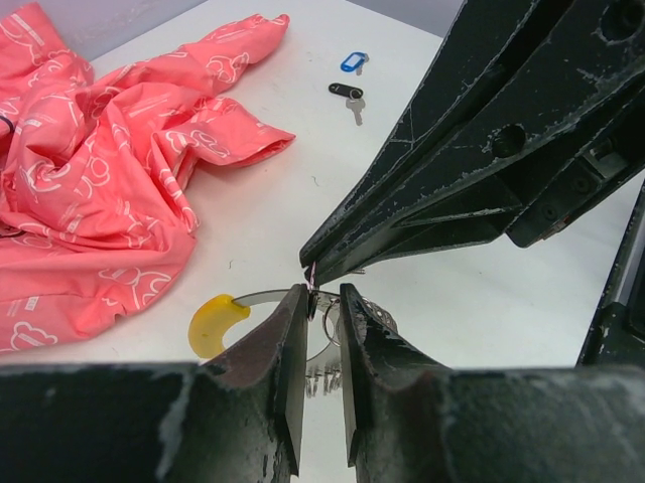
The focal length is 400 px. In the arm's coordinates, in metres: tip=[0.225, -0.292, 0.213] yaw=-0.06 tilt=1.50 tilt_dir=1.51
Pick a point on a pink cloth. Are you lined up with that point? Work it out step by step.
Pink cloth: at (99, 156)
Going straight down, the gripper lands at: (322, 291)
Gap right in the image ≈ -0.211 m
Gap up in the image ≈ 0.211 m
Image right, in the arm's axes = (cos(yaw), sin(yaw)) = (cos(-0.06), sin(-0.06)) = (0.998, -0.060)
Image up, in the arm's axes = (-sin(yaw), cos(yaw)) = (0.060, 0.998)
Move = gap right × image right + gap up × image up = -0.211 × (0.998, -0.060) + 0.211 × (0.060, 0.998) = (-0.198, 0.223) m
Goal = tip + move = (0.225, -0.292) + (-0.198, 0.223) = (0.027, -0.069) m
Length of the move = √((-0.198)² + 0.223²) = 0.298 m
Lined up (within 0.02 m)? 0.298 ≥ 0.02, so no
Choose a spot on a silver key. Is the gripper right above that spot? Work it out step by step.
Silver key: at (355, 105)
Going straight down, the gripper lands at: (322, 291)
Gap right in the image ≈ 0.045 m
Gap up in the image ≈ 0.375 m
Image right, in the arm's axes = (cos(yaw), sin(yaw)) = (cos(-0.06), sin(-0.06)) = (0.998, -0.060)
Image up, in the arm's axes = (-sin(yaw), cos(yaw)) = (0.060, 0.998)
Move = gap right × image right + gap up × image up = 0.045 × (0.998, -0.060) + 0.375 × (0.060, 0.998) = (0.067, 0.372) m
Goal = tip + move = (0.225, -0.292) + (0.067, 0.372) = (0.292, 0.080) m
Length of the move = √(0.067² + 0.372²) = 0.378 m
Lined up (within 0.02 m)? 0.378 ≥ 0.02, so no
